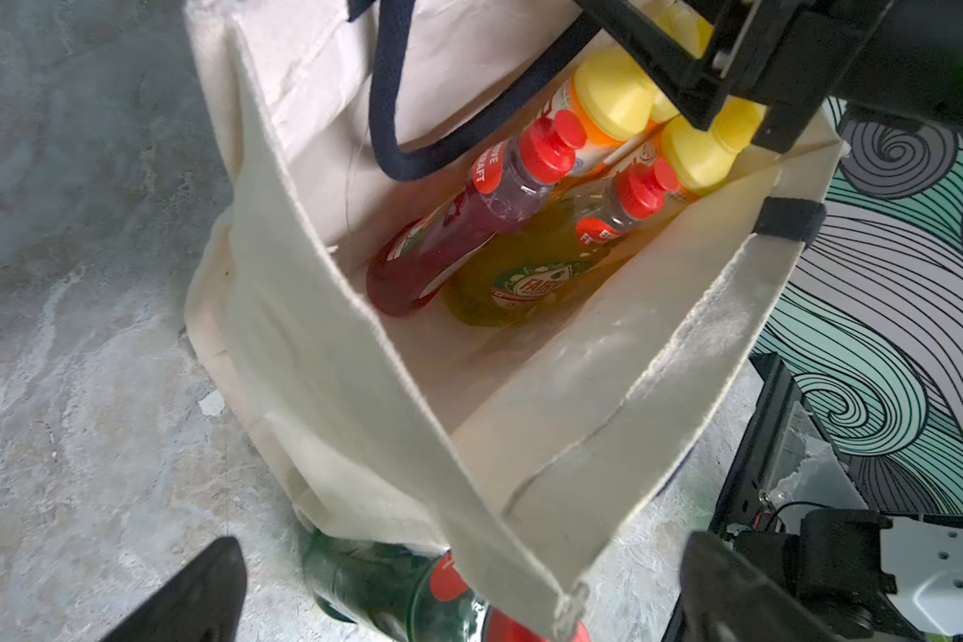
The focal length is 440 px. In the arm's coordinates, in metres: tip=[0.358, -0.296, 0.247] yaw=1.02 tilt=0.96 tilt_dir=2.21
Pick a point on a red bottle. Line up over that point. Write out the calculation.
Red bottle: pixel (519, 168)
Spot straight below the gripper: (304, 514)
Error right in the image ~ 0.066 m
Error up in the image ~ 0.159 m
Image right, in the arm's axes = (cos(yaw), sin(yaw)) = (cos(1.02), sin(1.02)) = (0.523, 0.852)
Image up, in the arm's axes = (-sin(yaw), cos(yaw)) = (-0.852, 0.523)
Move = error right * image right + error up * image up = 0.066 * (0.523, 0.852) + 0.159 * (-0.852, 0.523) = (-0.101, 0.139) m
Target = tip + move = (0.358, -0.296) + (-0.101, 0.139) = (0.257, -0.157) m
Distance to move = sqrt((-0.101)**2 + 0.139**2) = 0.172 m
Already lined up (within 0.02 m)? 0.172 >= 0.02, so no
